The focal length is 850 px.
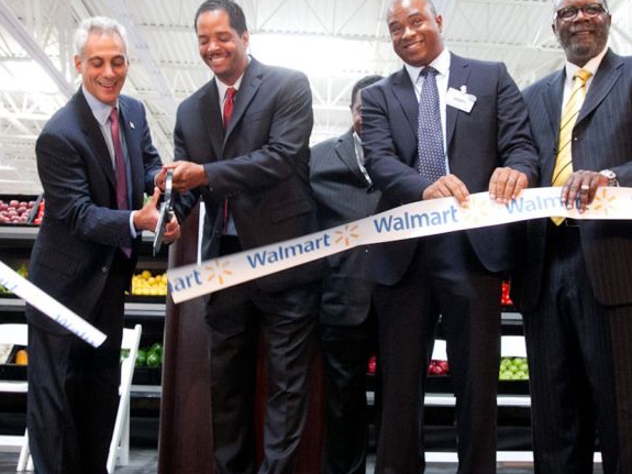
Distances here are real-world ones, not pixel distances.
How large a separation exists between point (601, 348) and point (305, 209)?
3.65ft

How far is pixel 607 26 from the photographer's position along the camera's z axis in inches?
104

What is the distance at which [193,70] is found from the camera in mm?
15425

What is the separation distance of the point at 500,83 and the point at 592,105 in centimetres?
32

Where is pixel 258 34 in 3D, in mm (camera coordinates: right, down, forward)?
(-836, -2990, 12662)

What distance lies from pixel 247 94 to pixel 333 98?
535 inches

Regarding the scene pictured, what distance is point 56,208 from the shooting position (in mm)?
2943

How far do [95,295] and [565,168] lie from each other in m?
1.63

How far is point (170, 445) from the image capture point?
3472 millimetres

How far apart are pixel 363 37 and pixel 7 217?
758 cm

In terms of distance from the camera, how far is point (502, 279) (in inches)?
106

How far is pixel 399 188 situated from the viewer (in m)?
2.65

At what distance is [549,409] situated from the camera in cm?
256

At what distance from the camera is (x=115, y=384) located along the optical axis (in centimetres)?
313

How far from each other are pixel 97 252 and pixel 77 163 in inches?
12.3

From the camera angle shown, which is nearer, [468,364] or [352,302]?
[468,364]

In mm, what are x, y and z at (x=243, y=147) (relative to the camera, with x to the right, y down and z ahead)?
(-248, -306, 2944)

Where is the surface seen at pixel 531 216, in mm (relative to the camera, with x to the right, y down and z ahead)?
(636, -62, 2470)

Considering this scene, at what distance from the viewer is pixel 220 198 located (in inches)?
117

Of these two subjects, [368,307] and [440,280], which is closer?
[440,280]
